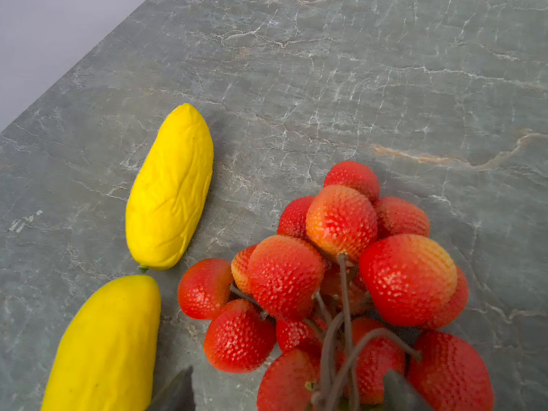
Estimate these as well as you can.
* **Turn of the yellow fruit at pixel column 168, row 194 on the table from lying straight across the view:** 75 degrees
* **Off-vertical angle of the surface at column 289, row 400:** 81 degrees
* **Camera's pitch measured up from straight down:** 33 degrees
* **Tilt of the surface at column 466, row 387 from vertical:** 71 degrees
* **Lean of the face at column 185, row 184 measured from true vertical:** 25 degrees
